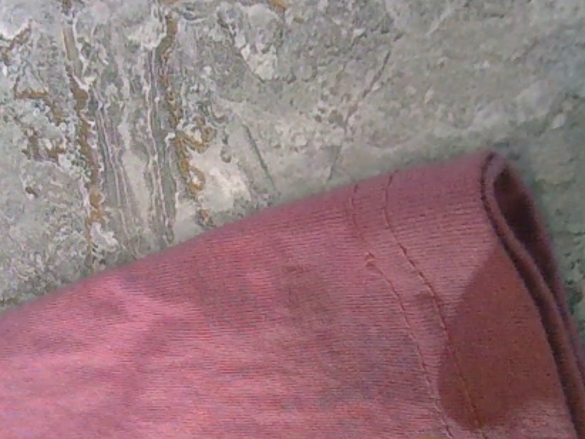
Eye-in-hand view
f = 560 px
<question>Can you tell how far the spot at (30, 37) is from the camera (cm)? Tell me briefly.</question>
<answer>Looking through the camera, the spot at (30, 37) is about 12.8 centimeters away.</answer>
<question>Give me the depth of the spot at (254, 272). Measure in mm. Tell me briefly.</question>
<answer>Along the camera's viewing axis, the spot at (254, 272) is 101 millimeters out.</answer>
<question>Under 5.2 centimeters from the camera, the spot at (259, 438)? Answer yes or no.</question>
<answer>No.</answer>
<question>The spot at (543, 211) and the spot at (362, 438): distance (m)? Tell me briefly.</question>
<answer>The distance separating the spot at (543, 211) and the spot at (362, 438) is roughly 0.053 meters.</answer>
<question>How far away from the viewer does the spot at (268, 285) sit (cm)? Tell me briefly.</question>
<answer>The spot at (268, 285) lies at roughly 10.0 centimeters from the camera.</answer>
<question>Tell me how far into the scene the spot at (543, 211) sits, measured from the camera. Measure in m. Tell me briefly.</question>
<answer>Looking through the camera, the spot at (543, 211) is about 0.082 meters away.</answer>
